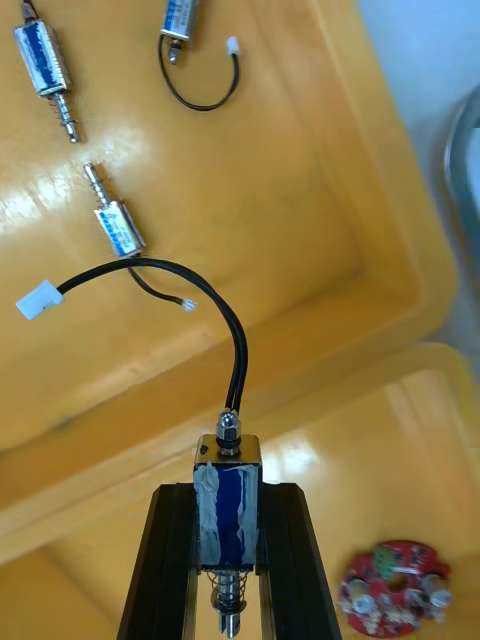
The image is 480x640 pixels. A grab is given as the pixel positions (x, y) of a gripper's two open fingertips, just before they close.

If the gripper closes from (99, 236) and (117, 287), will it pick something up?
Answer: Yes

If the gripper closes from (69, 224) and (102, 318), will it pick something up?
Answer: Yes

